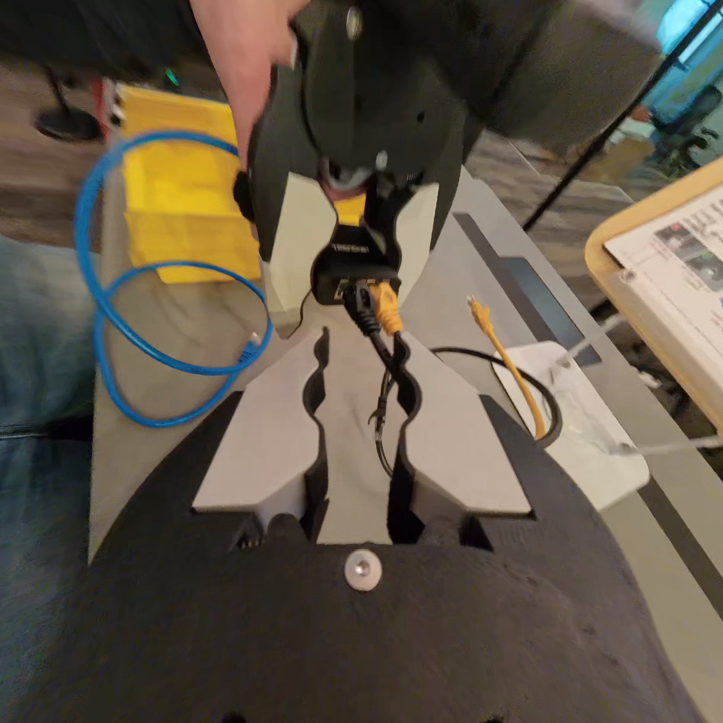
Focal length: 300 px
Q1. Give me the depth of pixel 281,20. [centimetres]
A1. Depth: 12.1 centimetres.

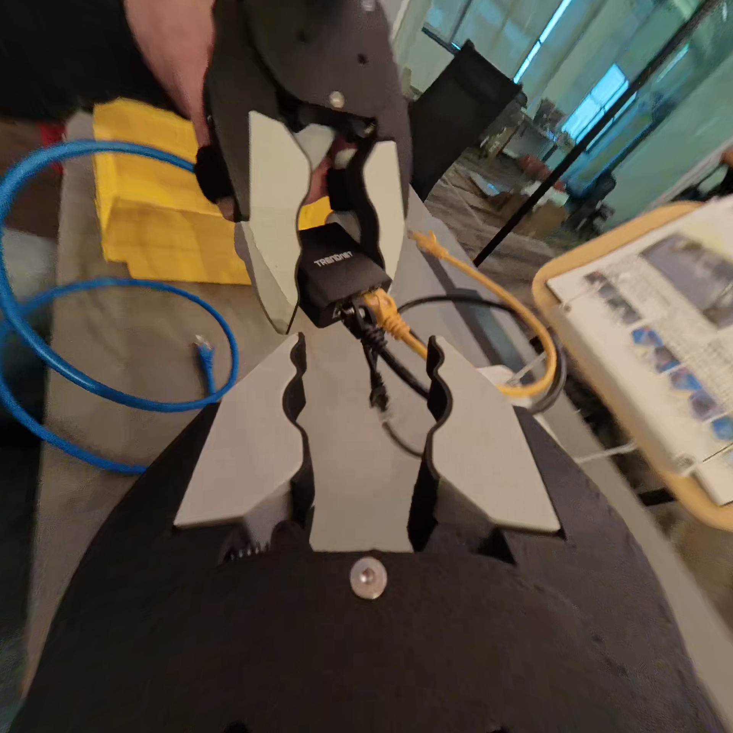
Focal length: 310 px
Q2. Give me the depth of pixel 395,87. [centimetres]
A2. Depth: 15.7 centimetres.

